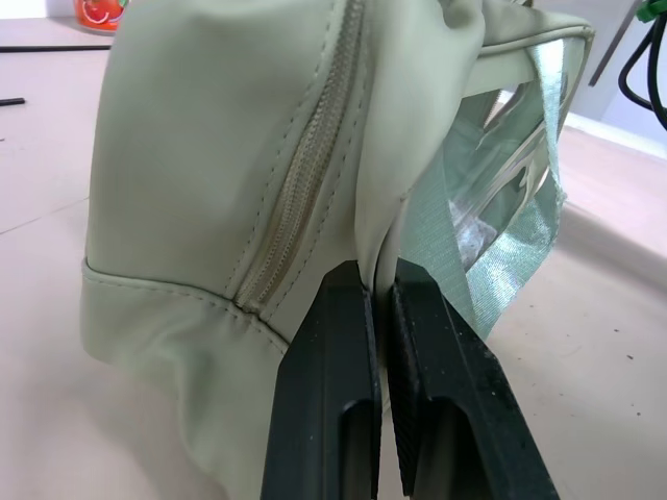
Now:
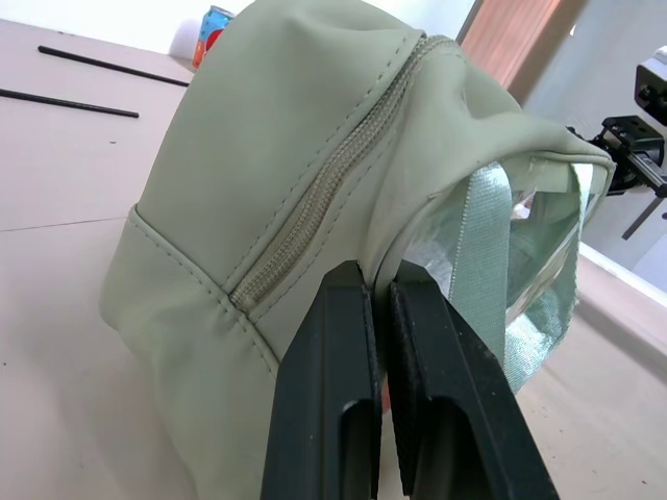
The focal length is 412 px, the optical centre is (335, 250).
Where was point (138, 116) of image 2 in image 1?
[24, 101]
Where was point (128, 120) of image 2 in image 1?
[13, 109]
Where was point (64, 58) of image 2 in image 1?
out of view
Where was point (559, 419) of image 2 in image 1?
[541, 299]
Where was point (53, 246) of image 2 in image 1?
out of view
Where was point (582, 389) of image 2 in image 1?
[561, 260]
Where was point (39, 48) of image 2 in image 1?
out of view
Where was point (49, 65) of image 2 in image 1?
out of view
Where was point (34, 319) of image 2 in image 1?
out of view
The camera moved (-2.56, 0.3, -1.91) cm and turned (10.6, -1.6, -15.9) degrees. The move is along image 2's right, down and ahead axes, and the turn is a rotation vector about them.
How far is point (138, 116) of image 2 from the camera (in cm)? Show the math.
Match in image 1: (24, 101)
Lens distortion: too large to triangulate
Depth by eye ≈ 38.4 cm
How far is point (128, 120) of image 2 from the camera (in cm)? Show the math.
Match in image 1: (13, 109)
Lens distortion: too large to triangulate
Depth by eye ≈ 37.3 cm
